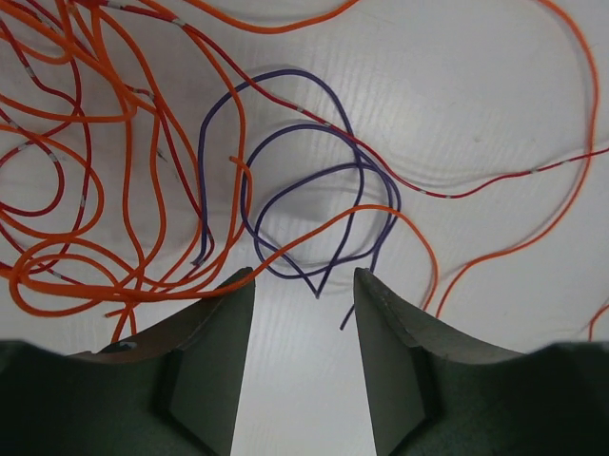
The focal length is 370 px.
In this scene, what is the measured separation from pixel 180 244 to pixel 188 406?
98 millimetres

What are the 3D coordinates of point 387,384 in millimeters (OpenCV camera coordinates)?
(23, 36, 92)

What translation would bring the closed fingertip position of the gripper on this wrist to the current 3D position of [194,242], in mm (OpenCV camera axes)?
(-41, -17, 12)

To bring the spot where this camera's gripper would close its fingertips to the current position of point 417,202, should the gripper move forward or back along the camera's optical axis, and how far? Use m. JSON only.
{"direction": "forward", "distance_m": 0.023}

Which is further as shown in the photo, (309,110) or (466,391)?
(309,110)

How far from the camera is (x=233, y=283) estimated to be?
0.124 meters

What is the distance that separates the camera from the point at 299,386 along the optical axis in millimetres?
219

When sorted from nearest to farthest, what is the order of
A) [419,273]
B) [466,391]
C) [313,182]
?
[466,391]
[313,182]
[419,273]

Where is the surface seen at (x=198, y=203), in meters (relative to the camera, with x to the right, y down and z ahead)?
(-0.039, -0.016, 0.153)

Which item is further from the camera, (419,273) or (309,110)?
(419,273)

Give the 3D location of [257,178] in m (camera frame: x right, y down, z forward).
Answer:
(-0.015, -0.026, 0.153)

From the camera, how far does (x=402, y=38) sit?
136mm

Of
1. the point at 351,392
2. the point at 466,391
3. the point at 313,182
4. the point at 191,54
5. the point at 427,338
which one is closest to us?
the point at 466,391

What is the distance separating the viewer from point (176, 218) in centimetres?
15.5

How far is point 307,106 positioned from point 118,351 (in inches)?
4.33

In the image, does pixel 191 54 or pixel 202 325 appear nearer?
pixel 202 325

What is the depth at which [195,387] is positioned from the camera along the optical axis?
0.254 ft

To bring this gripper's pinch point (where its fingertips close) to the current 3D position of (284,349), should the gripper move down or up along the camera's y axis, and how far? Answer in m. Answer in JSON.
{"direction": "down", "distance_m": 0.041}

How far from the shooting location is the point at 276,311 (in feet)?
0.619

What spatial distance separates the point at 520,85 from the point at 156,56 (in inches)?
5.77

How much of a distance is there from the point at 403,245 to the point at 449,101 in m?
0.069

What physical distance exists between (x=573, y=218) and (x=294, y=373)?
6.96 inches

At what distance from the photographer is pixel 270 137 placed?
146mm

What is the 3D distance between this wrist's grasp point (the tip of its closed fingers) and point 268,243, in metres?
0.026

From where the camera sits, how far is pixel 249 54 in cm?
13.0

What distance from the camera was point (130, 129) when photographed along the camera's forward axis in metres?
0.135

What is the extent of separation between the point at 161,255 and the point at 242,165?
0.176 ft
